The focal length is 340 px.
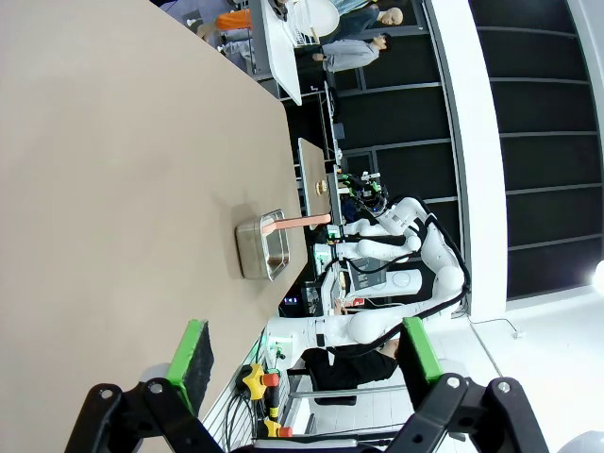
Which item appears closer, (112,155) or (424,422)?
(424,422)

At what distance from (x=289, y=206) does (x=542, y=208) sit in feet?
12.519

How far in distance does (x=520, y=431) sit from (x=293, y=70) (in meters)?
1.662

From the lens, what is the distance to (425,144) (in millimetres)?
3728

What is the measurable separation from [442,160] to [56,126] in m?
4.025

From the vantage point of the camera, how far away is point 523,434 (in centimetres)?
7.2

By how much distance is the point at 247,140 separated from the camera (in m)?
0.755

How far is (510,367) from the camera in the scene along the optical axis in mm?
2771

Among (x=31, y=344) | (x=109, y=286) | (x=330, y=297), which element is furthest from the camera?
(x=330, y=297)

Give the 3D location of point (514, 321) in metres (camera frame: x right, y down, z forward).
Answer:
(2.549, 1.062, 3.439)

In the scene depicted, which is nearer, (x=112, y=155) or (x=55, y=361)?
(x=55, y=361)

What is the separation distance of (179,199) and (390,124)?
371.3 cm

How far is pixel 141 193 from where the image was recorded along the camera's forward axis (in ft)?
1.181

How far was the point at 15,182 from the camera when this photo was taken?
19.2cm

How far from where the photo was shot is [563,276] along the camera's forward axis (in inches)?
138.15

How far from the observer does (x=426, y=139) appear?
3706mm

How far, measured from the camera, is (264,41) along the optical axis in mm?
1087

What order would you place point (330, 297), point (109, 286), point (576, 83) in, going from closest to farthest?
point (109, 286) → point (330, 297) → point (576, 83)

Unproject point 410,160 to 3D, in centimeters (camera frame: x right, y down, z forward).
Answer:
(127.1, -83.1, 380.1)

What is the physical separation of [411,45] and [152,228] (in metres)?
4.128

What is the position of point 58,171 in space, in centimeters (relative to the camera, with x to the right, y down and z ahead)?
(-20.8, -5.2, 23.8)

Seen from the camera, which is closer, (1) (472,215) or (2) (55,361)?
(2) (55,361)

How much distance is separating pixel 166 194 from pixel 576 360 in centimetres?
384.2
